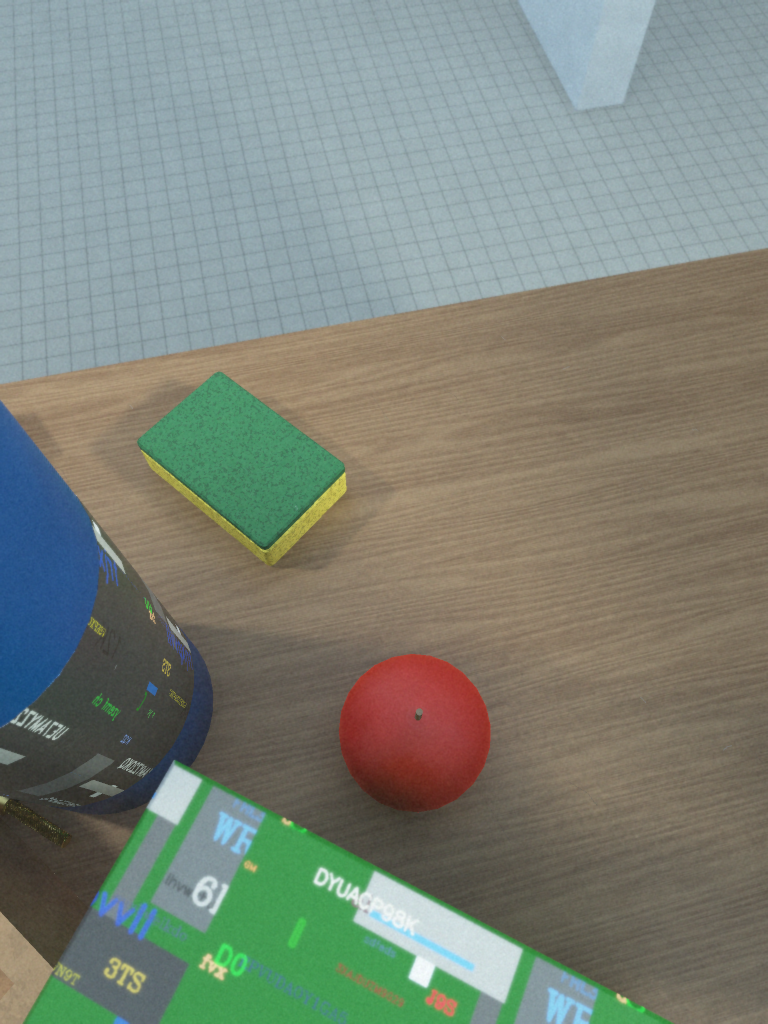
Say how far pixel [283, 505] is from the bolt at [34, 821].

About 6.7 inches.

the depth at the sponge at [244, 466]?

About 14.2 inches.

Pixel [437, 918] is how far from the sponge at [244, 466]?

About 10.3 inches.

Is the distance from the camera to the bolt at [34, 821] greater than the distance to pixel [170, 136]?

No.

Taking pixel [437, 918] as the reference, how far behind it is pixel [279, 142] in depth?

About 52.5 inches.

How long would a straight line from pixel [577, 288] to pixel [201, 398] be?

About 9.3 inches.

